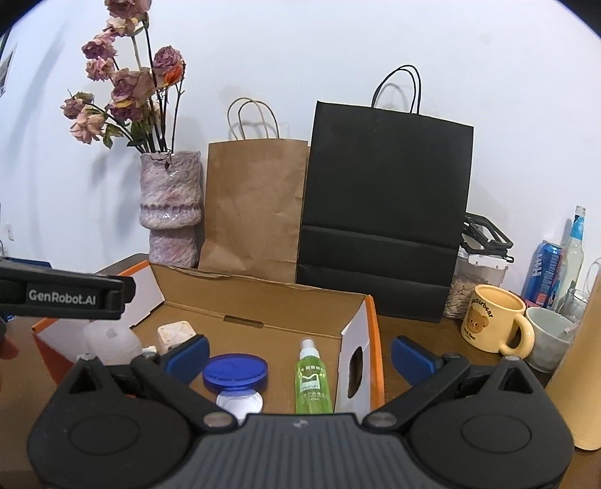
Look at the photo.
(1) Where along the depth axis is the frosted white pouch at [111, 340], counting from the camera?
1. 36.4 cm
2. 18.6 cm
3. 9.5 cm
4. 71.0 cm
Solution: 2
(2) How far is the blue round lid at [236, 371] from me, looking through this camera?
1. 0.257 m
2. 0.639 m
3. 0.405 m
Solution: 1
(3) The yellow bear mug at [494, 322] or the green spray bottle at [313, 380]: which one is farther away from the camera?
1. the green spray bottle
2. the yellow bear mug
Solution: 2
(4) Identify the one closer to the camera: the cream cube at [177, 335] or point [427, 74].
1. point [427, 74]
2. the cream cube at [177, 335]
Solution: 2
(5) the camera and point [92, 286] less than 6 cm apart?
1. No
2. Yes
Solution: 1
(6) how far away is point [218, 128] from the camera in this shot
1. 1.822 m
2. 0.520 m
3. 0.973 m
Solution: 2
